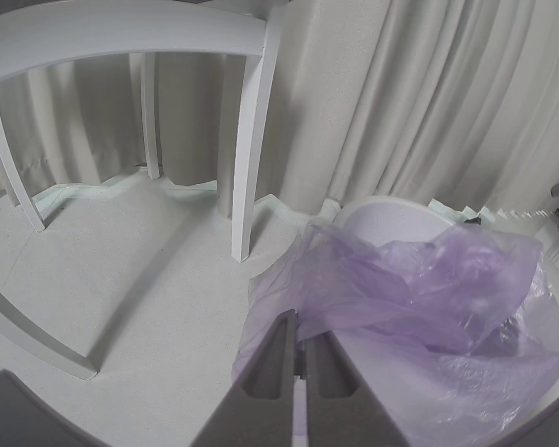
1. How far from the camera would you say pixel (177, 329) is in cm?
31.0 centimeters
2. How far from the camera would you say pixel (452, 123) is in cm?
45.5 centimeters
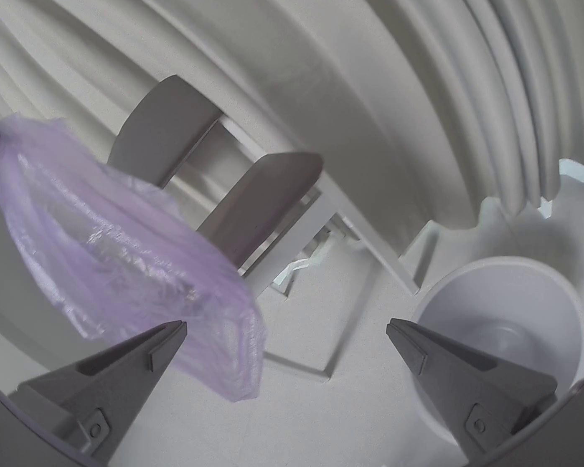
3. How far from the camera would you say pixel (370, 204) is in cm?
47.7 centimeters
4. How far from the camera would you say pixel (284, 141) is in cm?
46.7 centimeters
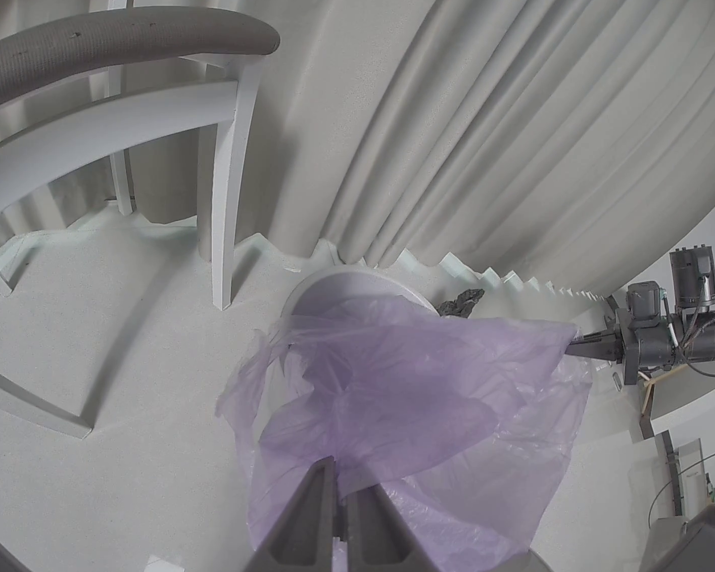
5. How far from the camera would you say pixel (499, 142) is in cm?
54.3 centimeters
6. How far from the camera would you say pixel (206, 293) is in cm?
47.0 centimeters
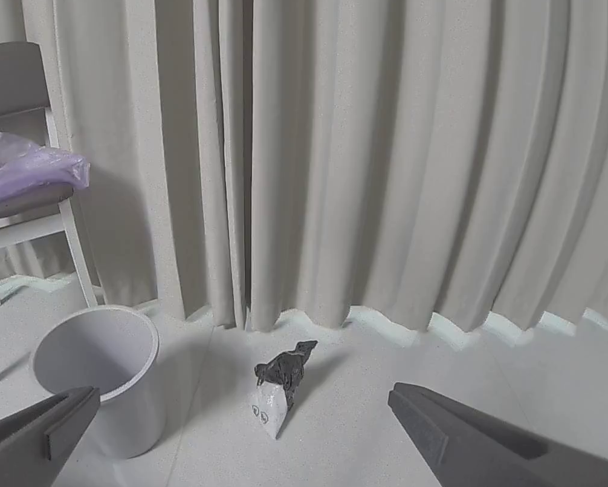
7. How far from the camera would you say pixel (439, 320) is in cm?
93.4 centimeters
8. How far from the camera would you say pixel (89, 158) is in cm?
59.8 centimeters
